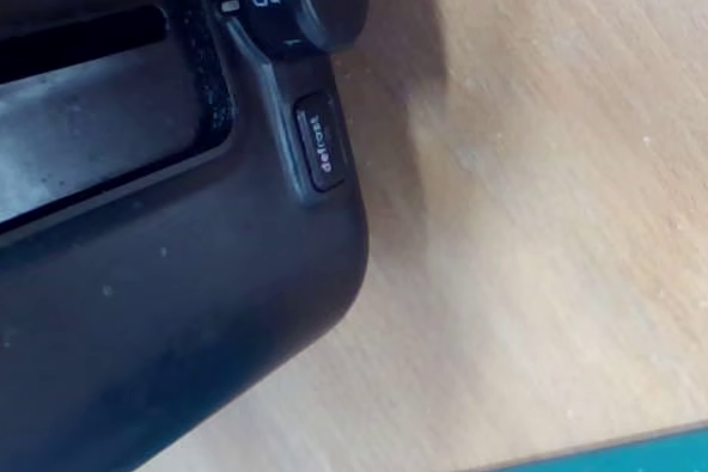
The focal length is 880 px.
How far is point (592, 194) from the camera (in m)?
0.307
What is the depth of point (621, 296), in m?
0.318
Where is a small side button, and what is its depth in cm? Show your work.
Pixel: (318, 123)
Edge pixels: (310, 96), (334, 187)
Span in the image = sqrt((334 - 310)^2 + (187 - 96)^2) = 94 px
Actual span ≈ 3.0 cm
Depth = focal length * actual span / span in the image = 880 * 3.0 / 94 = 28.1 cm
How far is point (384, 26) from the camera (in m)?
0.321
